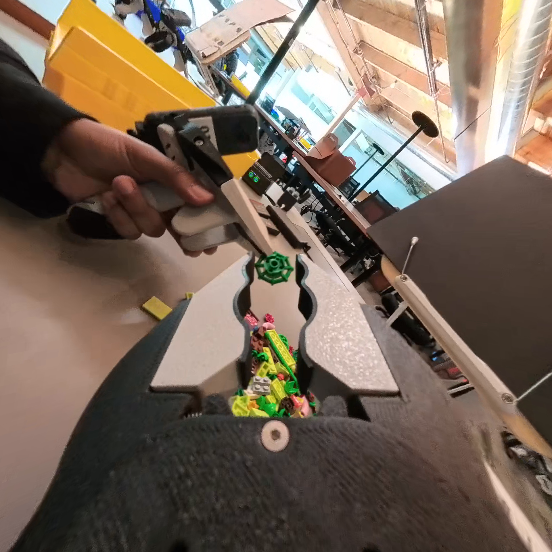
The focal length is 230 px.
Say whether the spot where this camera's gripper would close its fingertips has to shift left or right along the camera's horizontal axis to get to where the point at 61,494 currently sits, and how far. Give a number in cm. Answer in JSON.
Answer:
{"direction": "left", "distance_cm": 4.2}

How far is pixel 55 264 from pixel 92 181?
0.07m

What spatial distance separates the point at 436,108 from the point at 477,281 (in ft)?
19.46

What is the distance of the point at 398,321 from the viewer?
6.520 ft

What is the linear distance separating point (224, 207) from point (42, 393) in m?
0.16

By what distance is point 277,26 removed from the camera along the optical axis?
4.62 meters

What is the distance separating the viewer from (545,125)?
3.51 meters

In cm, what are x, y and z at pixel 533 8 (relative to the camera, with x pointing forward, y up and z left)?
(182.5, 210.6, -202.7)

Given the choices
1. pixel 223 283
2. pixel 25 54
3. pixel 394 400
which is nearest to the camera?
pixel 394 400

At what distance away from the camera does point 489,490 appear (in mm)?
46

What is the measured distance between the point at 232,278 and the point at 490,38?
4188mm

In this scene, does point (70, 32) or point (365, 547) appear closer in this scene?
point (365, 547)

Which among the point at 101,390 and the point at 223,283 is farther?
the point at 223,283

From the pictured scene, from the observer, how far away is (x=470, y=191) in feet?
1.39

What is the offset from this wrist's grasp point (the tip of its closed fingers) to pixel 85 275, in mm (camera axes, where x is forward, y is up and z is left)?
(35, -14, 155)

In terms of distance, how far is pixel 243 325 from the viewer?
0.08 meters

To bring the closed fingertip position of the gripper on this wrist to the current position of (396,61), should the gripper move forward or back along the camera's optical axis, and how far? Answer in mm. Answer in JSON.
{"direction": "forward", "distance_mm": 4548}

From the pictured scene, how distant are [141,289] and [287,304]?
0.21 m

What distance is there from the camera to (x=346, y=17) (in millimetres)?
4733

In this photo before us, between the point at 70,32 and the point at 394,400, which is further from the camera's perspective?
the point at 70,32

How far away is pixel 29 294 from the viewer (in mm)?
155

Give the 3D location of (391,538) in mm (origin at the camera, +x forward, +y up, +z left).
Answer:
(38, -43, -19)

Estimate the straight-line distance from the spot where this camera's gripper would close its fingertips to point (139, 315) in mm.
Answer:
132

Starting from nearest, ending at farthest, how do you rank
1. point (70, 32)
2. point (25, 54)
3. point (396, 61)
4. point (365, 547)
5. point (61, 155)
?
point (365, 547), point (61, 155), point (70, 32), point (25, 54), point (396, 61)

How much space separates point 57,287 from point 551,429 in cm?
50.2

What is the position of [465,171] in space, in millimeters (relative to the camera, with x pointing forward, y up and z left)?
(4553, 2060, -3733)

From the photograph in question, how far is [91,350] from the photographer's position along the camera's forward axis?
158 mm
